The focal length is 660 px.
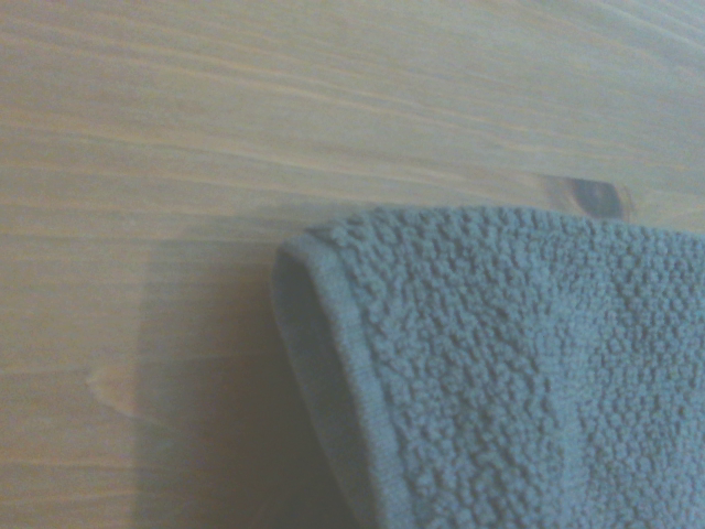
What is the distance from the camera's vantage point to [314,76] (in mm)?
152

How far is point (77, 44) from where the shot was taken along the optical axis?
4.81 inches

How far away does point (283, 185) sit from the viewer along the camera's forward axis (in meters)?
0.143

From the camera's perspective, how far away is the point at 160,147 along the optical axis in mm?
129

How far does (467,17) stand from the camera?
0.185m

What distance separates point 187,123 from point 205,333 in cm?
4.2

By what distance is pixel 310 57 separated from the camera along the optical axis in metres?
0.152

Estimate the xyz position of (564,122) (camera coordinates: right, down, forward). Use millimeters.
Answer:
(65, -45, 204)

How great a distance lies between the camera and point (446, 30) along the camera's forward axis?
179 mm

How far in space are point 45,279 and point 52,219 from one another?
1.0 centimetres

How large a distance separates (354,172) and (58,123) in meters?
0.063

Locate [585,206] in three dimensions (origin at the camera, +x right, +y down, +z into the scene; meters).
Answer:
(0.072, -0.020, 0.203)

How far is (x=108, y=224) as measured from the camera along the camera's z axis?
0.397 feet

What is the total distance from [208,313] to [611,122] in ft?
0.507

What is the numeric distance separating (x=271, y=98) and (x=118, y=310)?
5.6cm

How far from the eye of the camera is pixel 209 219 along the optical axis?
13.2 cm

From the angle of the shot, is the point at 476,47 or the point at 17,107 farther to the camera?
the point at 476,47

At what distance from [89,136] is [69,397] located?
1.83 inches

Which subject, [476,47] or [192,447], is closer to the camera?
[192,447]

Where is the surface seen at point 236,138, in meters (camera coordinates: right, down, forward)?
(-0.023, -0.028, 0.138)
